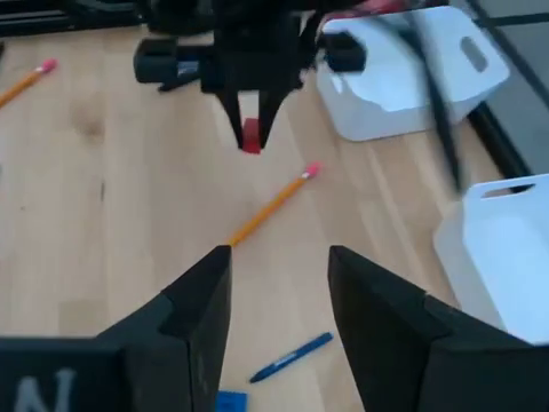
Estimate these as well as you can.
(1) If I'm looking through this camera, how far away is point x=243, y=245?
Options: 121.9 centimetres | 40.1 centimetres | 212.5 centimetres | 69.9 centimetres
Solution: 40.1 centimetres
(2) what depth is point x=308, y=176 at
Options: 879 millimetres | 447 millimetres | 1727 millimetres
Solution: 447 millimetres
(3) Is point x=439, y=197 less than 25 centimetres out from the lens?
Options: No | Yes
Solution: No
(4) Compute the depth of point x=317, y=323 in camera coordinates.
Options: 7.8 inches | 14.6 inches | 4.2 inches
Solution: 14.6 inches
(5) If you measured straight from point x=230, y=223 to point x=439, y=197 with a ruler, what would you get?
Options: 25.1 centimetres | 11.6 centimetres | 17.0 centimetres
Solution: 25.1 centimetres
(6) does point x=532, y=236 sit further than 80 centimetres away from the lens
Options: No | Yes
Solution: No
